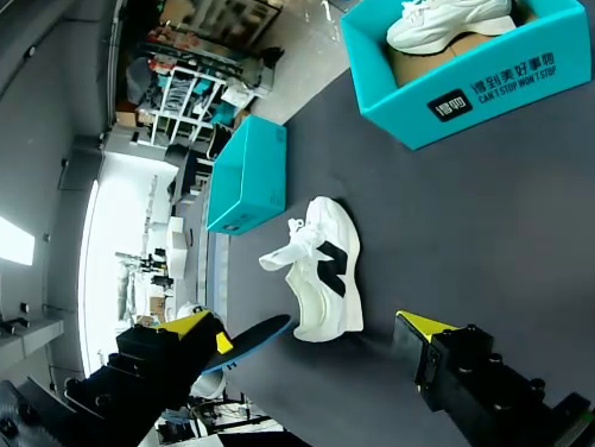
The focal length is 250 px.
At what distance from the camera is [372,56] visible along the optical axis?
39.4cm

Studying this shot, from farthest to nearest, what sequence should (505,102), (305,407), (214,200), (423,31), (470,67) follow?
(214,200)
(305,407)
(423,31)
(505,102)
(470,67)

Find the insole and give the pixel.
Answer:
[260, 340]

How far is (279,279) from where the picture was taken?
2.259 feet

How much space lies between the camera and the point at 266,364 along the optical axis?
68.9 centimetres

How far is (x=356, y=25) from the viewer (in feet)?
1.32

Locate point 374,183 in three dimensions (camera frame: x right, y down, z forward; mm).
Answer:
(147, -76, 456)

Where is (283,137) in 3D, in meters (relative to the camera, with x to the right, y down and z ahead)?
(-0.047, -0.279, 0.777)

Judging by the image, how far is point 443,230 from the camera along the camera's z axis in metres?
0.33

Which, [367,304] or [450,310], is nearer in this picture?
[450,310]

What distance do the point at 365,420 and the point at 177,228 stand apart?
2.48 metres

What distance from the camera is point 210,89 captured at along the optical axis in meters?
3.17

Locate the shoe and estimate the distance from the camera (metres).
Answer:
[326,271], 0.429 metres

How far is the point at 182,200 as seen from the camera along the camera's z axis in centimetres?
372.7

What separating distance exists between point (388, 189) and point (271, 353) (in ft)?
1.87

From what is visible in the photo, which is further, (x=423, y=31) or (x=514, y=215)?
(x=423, y=31)

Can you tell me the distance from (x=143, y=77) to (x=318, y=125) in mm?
3218

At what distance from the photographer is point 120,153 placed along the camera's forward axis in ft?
13.00

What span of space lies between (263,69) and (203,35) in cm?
108.5
